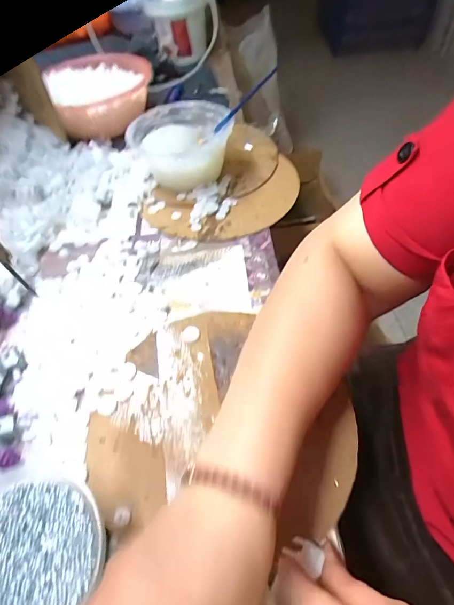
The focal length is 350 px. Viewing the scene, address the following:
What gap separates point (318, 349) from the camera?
24.6 centimetres

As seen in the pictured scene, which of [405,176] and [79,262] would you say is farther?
[79,262]

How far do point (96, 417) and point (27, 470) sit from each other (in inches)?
2.55

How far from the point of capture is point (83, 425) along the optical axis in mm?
321

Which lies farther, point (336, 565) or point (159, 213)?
point (159, 213)

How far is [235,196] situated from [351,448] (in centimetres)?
35.3

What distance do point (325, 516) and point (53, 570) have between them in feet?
0.622

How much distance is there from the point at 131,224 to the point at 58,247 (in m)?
0.102

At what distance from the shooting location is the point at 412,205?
0.216m

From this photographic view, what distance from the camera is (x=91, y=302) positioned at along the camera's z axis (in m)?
0.403

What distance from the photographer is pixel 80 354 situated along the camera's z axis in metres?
0.366

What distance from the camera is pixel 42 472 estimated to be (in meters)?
0.294

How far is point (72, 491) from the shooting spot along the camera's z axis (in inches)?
9.74

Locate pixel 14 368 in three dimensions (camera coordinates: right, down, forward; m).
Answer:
(-0.211, 0.066, 0.352)

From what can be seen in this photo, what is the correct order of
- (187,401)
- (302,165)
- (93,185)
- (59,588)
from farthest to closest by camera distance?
(302,165) > (93,185) > (187,401) > (59,588)

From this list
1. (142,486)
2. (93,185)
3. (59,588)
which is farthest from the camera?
(93,185)

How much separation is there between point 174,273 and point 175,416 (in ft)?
0.580

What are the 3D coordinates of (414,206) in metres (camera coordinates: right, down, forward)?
(0.114, -0.058, 0.215)

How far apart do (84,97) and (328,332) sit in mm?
778

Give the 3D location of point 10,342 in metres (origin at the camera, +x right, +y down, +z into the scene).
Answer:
(-0.231, 0.043, 0.380)

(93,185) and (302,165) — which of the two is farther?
(302,165)

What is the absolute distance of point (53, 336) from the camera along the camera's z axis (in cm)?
38.2

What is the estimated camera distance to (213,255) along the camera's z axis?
1.449ft
